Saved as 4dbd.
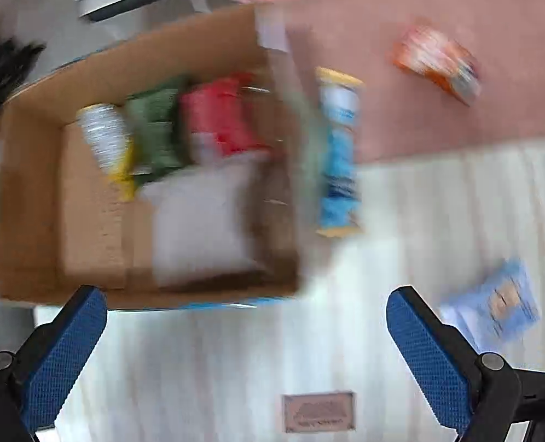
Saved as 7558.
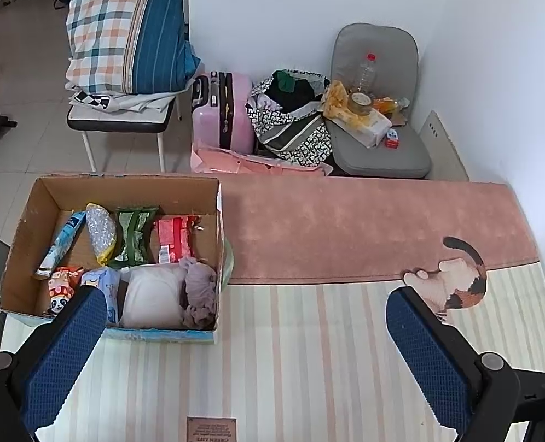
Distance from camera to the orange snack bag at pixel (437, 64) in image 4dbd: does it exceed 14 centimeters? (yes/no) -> yes
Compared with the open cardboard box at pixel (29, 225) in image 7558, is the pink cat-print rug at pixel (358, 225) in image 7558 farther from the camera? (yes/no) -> yes
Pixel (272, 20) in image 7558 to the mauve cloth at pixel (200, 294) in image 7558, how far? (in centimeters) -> About 105.2 centimeters, straight-line.
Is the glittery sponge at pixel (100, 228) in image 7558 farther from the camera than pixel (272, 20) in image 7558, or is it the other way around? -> The more distant is pixel (272, 20) in image 7558.
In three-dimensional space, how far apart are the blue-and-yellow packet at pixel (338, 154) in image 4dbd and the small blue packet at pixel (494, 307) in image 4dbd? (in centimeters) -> Around 21.4 centimeters.
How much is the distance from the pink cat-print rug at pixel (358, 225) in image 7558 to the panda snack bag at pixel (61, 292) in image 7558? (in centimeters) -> Around 54.7 centimeters, point to point.
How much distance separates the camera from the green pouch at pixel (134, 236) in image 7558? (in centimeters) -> I'd say 52.0 centimeters.
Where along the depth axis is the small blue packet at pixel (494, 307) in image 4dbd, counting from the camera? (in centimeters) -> 25.9 centimeters or so.
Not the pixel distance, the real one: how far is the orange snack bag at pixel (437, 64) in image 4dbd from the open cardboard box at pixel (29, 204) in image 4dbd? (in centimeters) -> That's roughly 48.6 centimeters.
